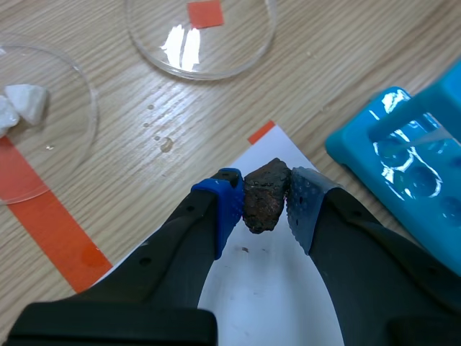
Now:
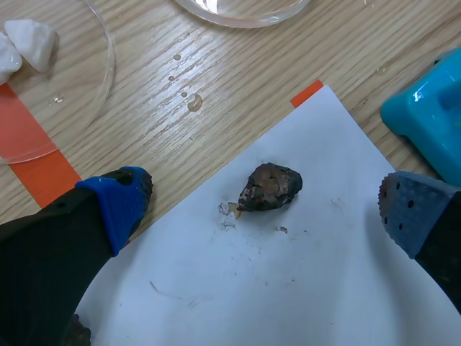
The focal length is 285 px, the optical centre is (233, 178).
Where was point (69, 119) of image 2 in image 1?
[59, 163]
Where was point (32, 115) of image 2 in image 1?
[27, 162]
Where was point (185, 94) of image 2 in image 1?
[158, 137]
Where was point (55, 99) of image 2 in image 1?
[47, 147]
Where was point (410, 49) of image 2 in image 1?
[348, 91]
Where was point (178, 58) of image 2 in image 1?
[151, 107]
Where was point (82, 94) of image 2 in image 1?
[70, 141]
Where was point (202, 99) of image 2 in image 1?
[173, 142]
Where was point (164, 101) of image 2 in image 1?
[140, 145]
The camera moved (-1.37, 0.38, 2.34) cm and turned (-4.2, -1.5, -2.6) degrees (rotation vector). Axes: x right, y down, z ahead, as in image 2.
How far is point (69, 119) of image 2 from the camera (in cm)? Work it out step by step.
Same point in image 1: (59, 163)
Lens distortion: small
Corrected for the turn = (59, 163) rotated by (4.2, 1.5, 2.6) degrees = (69, 135)
Shift in y = 135 - 119 = 16 px
Pixels from centre = 135 - 178 = -43 px
Depth = (focal length * move down - pixels from centre * move ahead) / shift = (285 * 0.38 - (-43) * 2.34) / 16 = (108.3 - (-100.62)) / 16 = 208.92 / 16 = 13.1 cm
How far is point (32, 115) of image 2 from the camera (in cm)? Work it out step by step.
Same point in image 1: (27, 162)
Lens distortion: small
Corrected for the turn = (27, 162) rotated by (4.2, 1.5, 2.6) degrees = (38, 132)
Shift in y = 132 - 115 = 17 px
Pixels from centre = 132 - 178 = -46 px
Depth = (focal length * move down - pixels from centre * move ahead) / shift = (285 * 0.38 - (-46) * 2.34) / 17 = (108.3 - (-107.64)) / 17 = 215.94 / 17 = 12.7 cm
